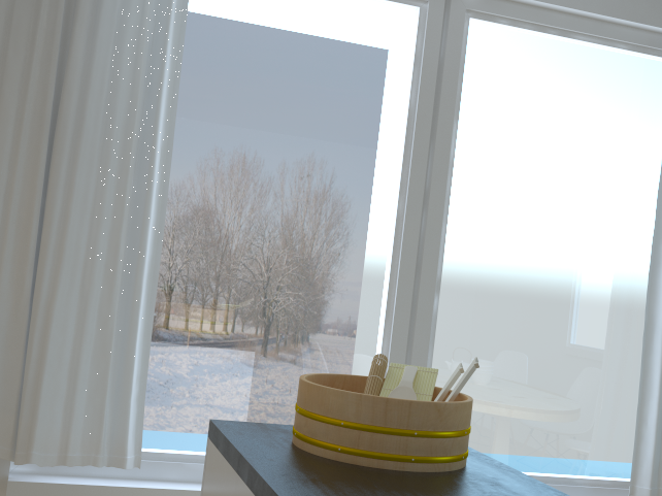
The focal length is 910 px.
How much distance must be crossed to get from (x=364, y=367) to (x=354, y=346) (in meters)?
0.09

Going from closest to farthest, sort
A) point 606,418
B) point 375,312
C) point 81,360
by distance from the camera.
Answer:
point 81,360 < point 375,312 < point 606,418

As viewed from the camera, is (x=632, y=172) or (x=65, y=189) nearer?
(x=65, y=189)

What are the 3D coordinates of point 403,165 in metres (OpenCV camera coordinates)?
(0.27, -0.31, 3.44)

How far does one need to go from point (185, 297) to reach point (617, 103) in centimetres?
192

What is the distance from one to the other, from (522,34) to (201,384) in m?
1.84

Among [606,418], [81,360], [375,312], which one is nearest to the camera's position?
[81,360]

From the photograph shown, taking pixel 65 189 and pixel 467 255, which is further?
pixel 467 255

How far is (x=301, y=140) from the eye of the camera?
11.0 ft

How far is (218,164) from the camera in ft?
10.7

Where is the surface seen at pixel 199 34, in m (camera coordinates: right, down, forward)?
(-0.47, -0.76, 3.23)

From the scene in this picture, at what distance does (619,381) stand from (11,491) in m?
2.34

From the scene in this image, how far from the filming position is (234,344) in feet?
10.7

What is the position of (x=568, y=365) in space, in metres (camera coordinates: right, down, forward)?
(0.94, 0.47, 3.66)

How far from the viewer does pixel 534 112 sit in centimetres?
362

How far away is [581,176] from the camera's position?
3681 millimetres

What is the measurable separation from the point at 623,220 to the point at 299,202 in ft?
4.48

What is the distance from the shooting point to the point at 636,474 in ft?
11.7

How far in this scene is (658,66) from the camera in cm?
379

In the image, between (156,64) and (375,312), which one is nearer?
(156,64)

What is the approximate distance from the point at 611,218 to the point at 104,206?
79.9 inches

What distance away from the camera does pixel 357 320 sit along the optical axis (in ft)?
11.2

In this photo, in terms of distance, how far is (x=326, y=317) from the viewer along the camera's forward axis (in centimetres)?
337
